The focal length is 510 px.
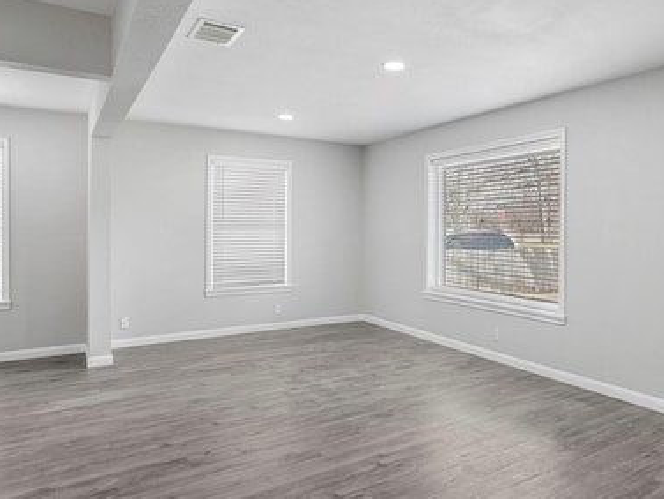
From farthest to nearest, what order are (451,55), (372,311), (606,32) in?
(372,311), (451,55), (606,32)

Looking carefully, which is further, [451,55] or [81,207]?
[81,207]

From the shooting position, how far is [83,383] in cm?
499

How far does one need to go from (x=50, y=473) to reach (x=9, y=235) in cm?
346

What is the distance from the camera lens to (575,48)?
10.4 feet

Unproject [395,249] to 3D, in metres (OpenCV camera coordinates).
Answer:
(0.89, -0.01, 6.88)

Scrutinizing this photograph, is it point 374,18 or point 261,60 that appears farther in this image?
point 261,60

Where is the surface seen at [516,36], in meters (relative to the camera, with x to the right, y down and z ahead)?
(1.17, -1.34, 3.03)

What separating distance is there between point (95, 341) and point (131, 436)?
2100mm

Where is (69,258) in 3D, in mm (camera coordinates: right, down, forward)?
(-2776, 77, 6115)

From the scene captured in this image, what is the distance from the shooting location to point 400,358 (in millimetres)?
5401

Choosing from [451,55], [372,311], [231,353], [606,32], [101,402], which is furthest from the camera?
[372,311]

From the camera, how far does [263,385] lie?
4.69 meters

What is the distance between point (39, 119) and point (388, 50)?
4258mm

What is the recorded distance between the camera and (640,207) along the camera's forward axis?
3.65 m

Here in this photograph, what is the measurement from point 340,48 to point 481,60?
1.01 metres

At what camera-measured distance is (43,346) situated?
239 inches

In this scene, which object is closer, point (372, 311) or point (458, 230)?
point (458, 230)

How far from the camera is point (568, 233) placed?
4.32 m

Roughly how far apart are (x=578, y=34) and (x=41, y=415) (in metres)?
4.60

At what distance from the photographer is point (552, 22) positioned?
9.15 feet

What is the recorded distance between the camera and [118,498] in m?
2.87

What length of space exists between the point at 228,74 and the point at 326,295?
3928 mm
